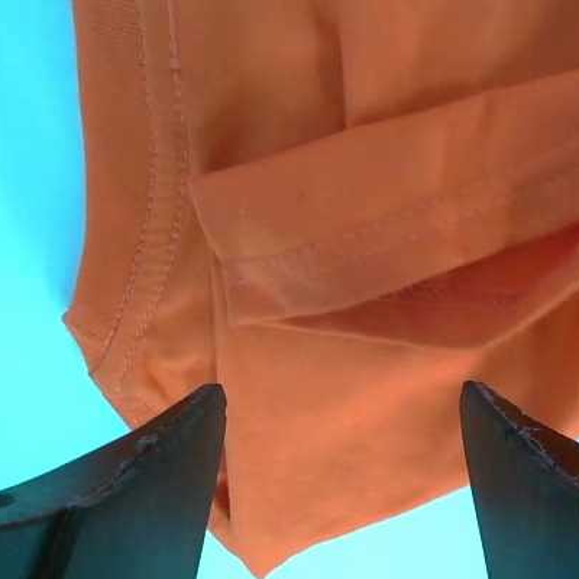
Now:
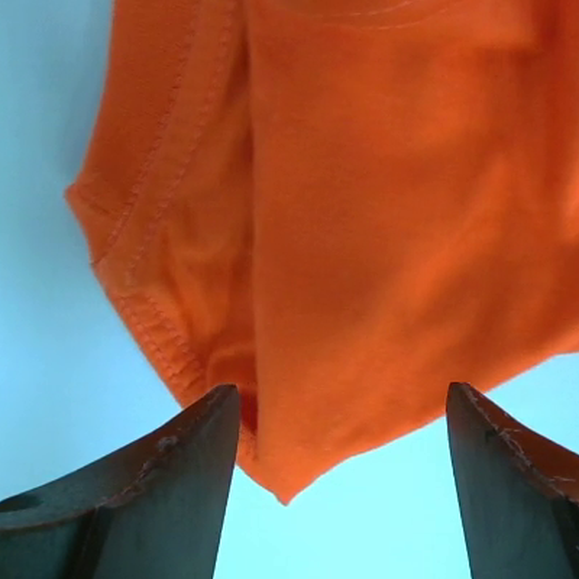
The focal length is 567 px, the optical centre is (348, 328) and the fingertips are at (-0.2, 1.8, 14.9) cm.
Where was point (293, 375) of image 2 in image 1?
[262, 471]
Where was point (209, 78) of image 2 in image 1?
[172, 222]
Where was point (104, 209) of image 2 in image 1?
[93, 332]
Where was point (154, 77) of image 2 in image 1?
[126, 224]
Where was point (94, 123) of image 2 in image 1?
[80, 264]
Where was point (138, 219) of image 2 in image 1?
[121, 338]
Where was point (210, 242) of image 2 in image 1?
[187, 354]
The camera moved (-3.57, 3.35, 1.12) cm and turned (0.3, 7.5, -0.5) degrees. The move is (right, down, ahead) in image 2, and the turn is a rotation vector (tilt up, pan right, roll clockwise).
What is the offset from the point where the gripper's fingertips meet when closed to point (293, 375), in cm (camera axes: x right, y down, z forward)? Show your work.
In image 1: (262, 471)
Lens distortion: small
With the camera's turn undone = (262, 471) rotated by (-0.3, -7.5, 0.5) degrees = (183, 477)
Disparity in x = 183 − 293 = -110 px
Pixels from centre = 183 − 348 = -165 px
Depth = (focal length × move right − pixels from centre × move ahead) / disparity = (567 × (-3.57) − (-165) × 1.12) / (-110) = (-2024.19 − (-184.8)) / (-110) = -1839.39 / (-110) = 16.7 cm
Right of the camera = (x − centre x) × depth / focal length = (293 − 348) × 16.7 / 567 = -1.6 cm
Down from the camera = (y − centre y) × depth / focal length = (375 − 328) × 16.7 / 567 = 1.4 cm
From the fingertips = (right, down, depth) − fingertips = (-1.6, 1.4, 16.7) − (-0.2, 1.8, 14.9) = (-1.4, -0.4, 1.8) cm
Would closing now pinch that exact spot? maybe
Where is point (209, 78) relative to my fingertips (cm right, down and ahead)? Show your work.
In image 1: (172, 222)
Lens distortion: small
With the camera's turn undone = (172, 222) rotated by (-0.3, -7.5, 0.5) degrees = (88, 218)
Disparity in y = 218 − 78 = 140 px
Pixels from centre = 218 − 328 = -110 px
Depth = (focal length × move down − pixels from centre × move ahead) / disparity = (567 × 3.35 − (-110) × 1.12) / 140 = (1899.45 − (-123.2)) / 140 = 2022.65 / 140 = 14.4 cm
Right of the camera = (x − centre x) × depth / focal length = (209 − 348) × 14.4 / 567 = -3.5 cm
Down from the camera = (y − centre y) × depth / focal length = (78 − 328) × 14.4 / 567 = -6.3 cm
From the fingertips = (right, down, depth) − fingertips = (-3.5, -6.3, 14.4) − (-0.2, 1.8, 14.9) = (-3.3, -8.1, -0.5) cm
Would closing now pinch that exact spot? no
